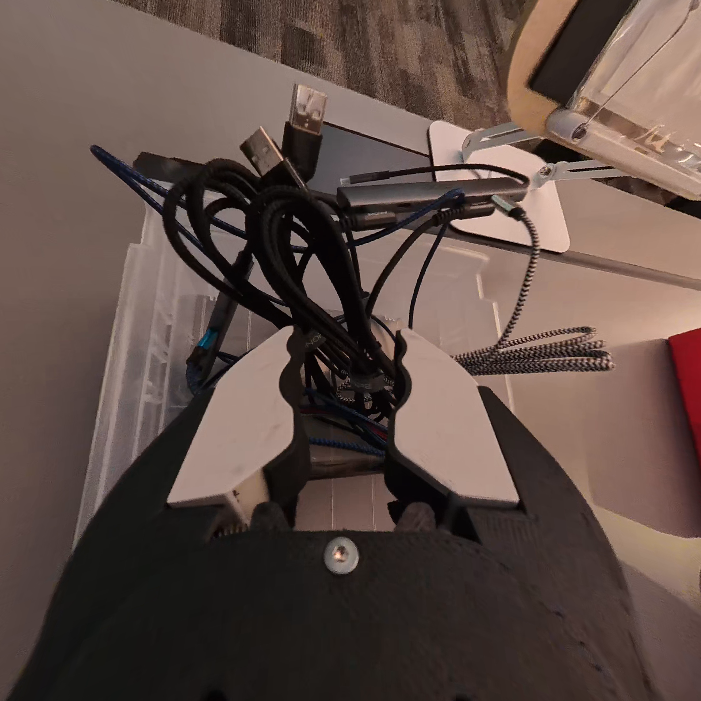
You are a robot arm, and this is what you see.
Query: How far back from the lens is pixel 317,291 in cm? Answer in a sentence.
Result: Measured from the camera, pixel 317,291 is 27.1cm away.
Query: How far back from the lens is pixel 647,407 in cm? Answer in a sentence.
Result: Measured from the camera, pixel 647,407 is 40.1cm away.
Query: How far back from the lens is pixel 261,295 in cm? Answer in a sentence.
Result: Measured from the camera, pixel 261,295 is 13.6cm away.
